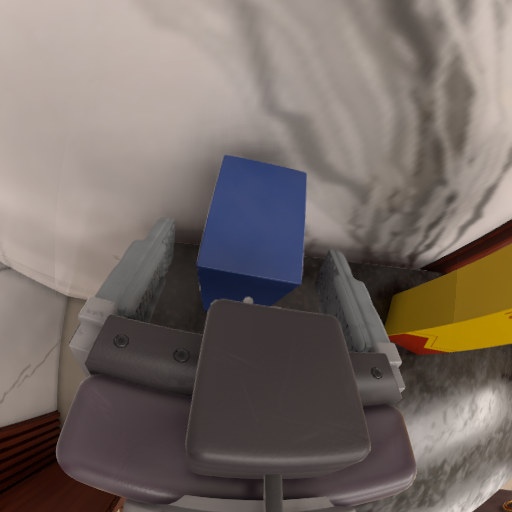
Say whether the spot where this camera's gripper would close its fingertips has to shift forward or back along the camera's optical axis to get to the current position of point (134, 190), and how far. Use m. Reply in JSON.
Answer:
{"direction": "forward", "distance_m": 0.068}

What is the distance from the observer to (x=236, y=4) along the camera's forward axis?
0.254 ft

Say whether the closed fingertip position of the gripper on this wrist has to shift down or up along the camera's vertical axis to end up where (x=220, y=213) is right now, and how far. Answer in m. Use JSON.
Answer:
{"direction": "up", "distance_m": 0.021}

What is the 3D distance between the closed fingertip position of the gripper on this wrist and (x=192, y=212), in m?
0.133

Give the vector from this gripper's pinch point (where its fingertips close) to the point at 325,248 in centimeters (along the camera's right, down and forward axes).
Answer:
(9.8, -0.8, 18.0)

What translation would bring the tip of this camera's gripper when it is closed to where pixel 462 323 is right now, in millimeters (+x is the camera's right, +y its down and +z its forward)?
(187, 62, 12)

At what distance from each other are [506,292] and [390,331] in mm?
159

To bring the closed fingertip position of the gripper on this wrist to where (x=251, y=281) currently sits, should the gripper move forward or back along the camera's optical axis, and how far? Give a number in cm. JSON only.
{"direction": "back", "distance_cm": 2.3}

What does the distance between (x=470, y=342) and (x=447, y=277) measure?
7.5 centimetres

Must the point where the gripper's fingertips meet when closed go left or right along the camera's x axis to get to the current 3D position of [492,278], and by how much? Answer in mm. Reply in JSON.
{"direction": "right", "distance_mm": 204}

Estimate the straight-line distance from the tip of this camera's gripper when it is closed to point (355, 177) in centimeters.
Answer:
11.4

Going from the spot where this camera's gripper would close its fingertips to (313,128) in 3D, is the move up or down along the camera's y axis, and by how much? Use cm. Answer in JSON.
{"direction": "up", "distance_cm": 8.3}

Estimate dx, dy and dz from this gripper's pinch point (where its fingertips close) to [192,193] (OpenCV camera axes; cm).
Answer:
(-5.6, -5.7, 7.4)

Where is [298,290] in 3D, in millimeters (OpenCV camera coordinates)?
(49, 39, 289)

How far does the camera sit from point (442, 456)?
232mm

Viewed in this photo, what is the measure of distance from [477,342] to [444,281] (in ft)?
0.251

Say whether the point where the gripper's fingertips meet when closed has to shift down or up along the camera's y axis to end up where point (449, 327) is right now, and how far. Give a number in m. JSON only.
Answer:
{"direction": "down", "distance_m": 0.069}

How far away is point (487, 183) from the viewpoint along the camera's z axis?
0.548ft

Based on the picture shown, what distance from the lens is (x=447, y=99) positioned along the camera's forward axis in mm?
107

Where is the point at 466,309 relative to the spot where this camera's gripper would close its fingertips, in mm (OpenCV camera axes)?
(189, 49, 10)
